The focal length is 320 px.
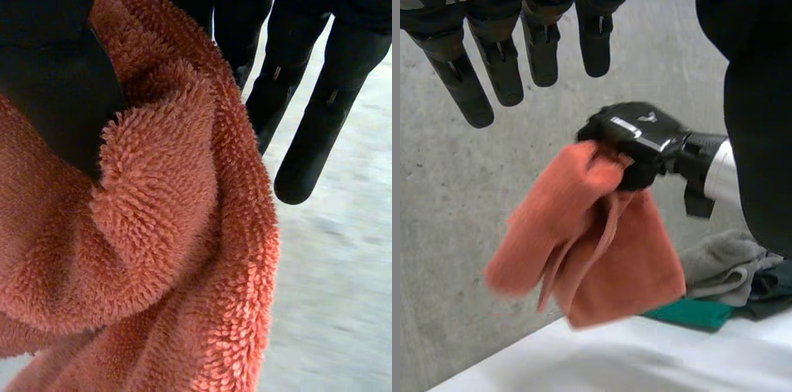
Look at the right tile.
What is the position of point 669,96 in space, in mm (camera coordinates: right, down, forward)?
(286, -391, 1246)

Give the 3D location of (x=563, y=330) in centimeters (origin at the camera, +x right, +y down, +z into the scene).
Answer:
(-7.5, 31.3, 74.5)

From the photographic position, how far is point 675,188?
3.923ft

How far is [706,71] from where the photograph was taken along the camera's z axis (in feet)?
4.823

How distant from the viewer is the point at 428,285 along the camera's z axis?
24.81 inches

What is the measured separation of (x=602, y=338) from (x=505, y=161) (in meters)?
0.453

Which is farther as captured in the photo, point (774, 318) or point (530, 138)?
point (530, 138)

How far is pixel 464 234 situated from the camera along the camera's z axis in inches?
26.98

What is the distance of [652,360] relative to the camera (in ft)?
1.772

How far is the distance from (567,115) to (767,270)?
0.627m

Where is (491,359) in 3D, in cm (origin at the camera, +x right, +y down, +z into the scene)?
(-22.2, 34.7, 67.7)

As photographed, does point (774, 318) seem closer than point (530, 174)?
Yes

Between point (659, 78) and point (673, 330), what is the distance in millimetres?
922

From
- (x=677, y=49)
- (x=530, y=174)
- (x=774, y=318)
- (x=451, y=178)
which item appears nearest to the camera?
(x=774, y=318)

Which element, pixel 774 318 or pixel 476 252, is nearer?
pixel 774 318

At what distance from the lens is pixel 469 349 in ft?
2.200

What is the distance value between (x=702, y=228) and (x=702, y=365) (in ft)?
2.833

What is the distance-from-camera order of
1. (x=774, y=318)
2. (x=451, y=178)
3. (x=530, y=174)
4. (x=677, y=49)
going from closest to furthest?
1. (x=774, y=318)
2. (x=451, y=178)
3. (x=530, y=174)
4. (x=677, y=49)

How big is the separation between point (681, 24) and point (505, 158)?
40.95 inches

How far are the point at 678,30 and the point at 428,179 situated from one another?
1165 millimetres

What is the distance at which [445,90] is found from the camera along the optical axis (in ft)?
2.247

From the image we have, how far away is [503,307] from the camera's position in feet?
2.391

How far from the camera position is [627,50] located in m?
1.097
